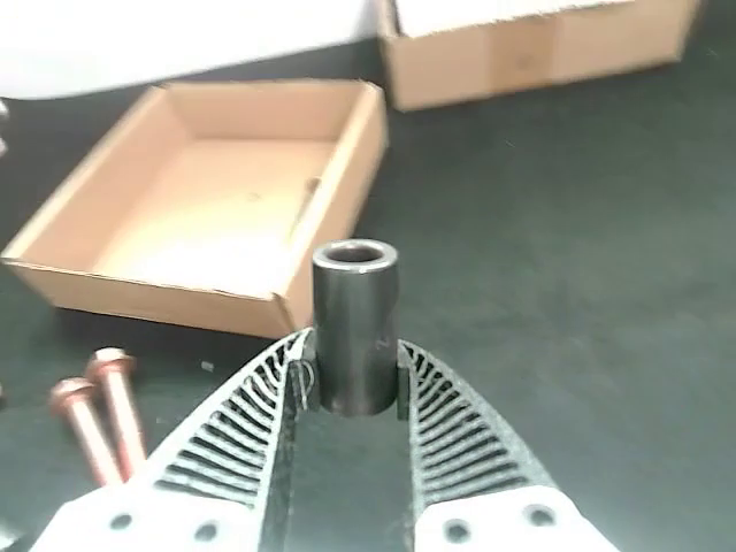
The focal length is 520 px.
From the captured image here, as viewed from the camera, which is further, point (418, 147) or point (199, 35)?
point (199, 35)

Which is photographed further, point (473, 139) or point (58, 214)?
point (473, 139)

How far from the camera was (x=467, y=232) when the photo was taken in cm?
28.5

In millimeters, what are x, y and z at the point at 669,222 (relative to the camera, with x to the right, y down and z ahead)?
(154, -23, 263)

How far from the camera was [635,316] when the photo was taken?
23.4 cm

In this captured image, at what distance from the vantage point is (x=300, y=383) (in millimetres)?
119

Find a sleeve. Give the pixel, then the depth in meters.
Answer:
(358, 299), 0.112 meters

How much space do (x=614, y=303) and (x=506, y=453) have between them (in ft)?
0.575

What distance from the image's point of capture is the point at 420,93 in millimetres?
353

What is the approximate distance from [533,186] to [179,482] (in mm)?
262

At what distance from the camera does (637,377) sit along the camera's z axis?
0.215m

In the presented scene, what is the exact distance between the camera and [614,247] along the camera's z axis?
0.851 feet

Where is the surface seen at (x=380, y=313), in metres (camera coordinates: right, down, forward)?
(0.004, 0.010, 0.115)

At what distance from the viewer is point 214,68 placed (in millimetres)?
465

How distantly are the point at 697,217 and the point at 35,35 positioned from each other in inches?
19.37

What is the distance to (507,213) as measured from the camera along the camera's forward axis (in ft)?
0.947

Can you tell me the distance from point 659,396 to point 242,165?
0.275m
